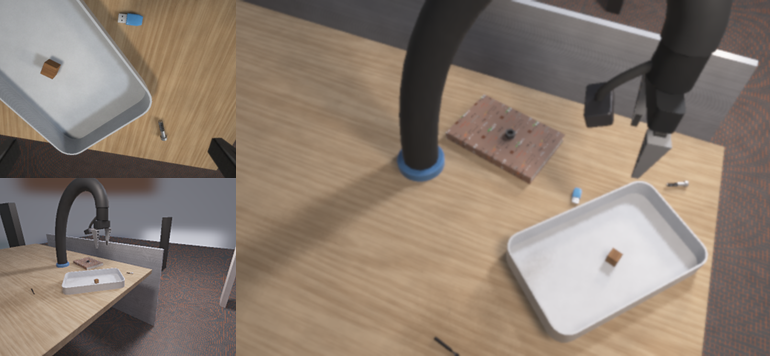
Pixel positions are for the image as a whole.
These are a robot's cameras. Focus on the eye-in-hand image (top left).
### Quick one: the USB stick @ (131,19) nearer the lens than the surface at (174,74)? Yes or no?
yes

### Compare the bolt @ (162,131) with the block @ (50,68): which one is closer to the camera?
The closer one is the block.

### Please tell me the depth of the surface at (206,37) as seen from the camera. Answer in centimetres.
23.9 cm or so.

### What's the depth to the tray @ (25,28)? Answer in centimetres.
Estimated at 22.2 cm.

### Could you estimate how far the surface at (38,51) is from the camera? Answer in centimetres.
Around 23.8 cm.

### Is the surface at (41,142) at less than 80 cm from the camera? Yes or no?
no

